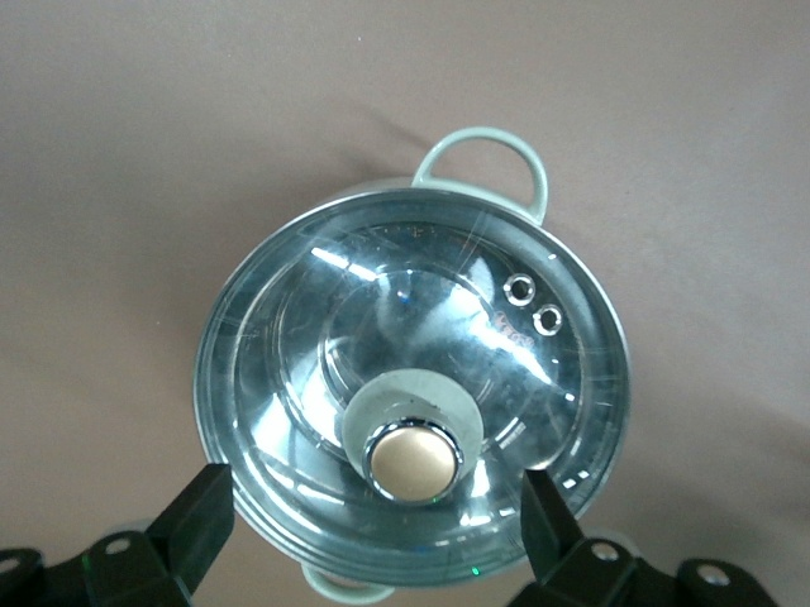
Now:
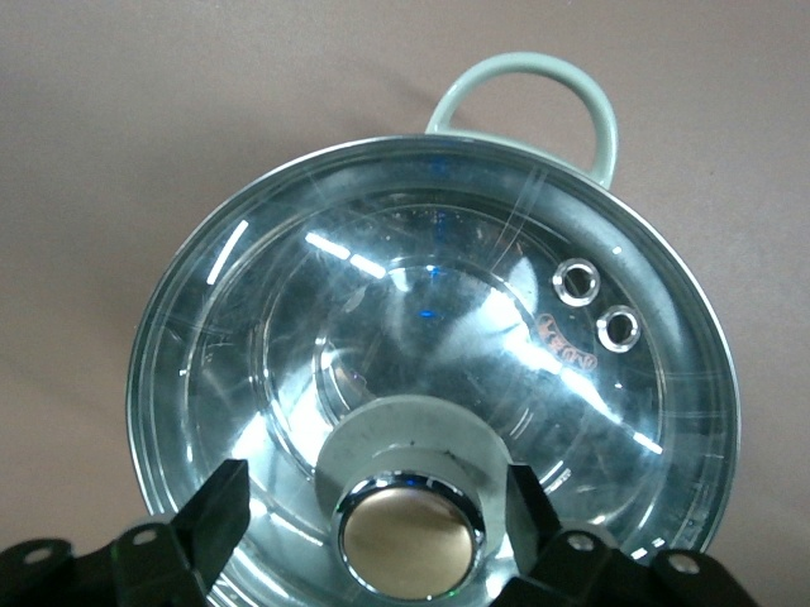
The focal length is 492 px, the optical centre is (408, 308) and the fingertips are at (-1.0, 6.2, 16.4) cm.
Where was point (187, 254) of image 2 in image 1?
[241, 273]
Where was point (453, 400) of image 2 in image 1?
[438, 371]
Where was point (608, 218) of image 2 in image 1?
[542, 243]
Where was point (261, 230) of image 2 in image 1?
[293, 253]
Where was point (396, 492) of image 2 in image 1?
[404, 431]
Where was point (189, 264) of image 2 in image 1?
[240, 280]
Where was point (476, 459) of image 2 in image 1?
[455, 410]
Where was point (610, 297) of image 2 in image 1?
[546, 296]
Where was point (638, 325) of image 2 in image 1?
[562, 316]
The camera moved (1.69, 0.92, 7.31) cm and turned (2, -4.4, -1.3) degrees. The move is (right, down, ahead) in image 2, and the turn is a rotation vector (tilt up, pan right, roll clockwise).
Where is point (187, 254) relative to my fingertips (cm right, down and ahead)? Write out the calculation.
Match in image 1: (241, 273)
Lens distortion: small
Corrected for the turn = (241, 273) rotated by (-2, 4.4, 1.3) degrees = (283, 288)
Parallax in x = 283 - 187 = 96 px
Pixels from centre = 283 - 408 = -125 px
Depth = (focal length * move right - pixels from centre * move ahead) / parallax = (492 * 1.69 - (-125) * 7.31) / 96 = (831.48 - (-913.75)) / 96 = 1745.23 / 96 = 18.2 cm
Right of the camera = (x - centre x) * depth / focal length = (187 - 408) * 18.2 / 492 = -8.2 cm
Down from the camera = (y - centre y) * depth / focal length = (254 - 308) * 18.2 / 492 = -2.0 cm
From the fingertips = (right, down, depth) - fingertips = (-8.2, -2.0, 18.2) - (-1.0, 6.2, 16.4) = (-7.2, -8.2, 1.8) cm
Between the fingers? no
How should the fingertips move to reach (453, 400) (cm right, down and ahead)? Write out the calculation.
Match in image 1: (438, 371)
Lens distortion: small, but there's too little parallax to triangulate reliably
Depth by eye: about 26.7 cm
Right of the camera = (x - centre x) * depth / focal length = (453 - 408) * 26.7 / 492 = 2.4 cm
Down from the camera = (y - centre y) * depth / focal length = (400 - 308) * 26.7 / 492 = 5.0 cm
From the fingertips = (right, down, depth) - fingertips = (2.4, 5.0, 26.7) - (-1.0, 6.2, 16.4) = (3.4, -1.2, 10.3) cm
Between the fingers? no
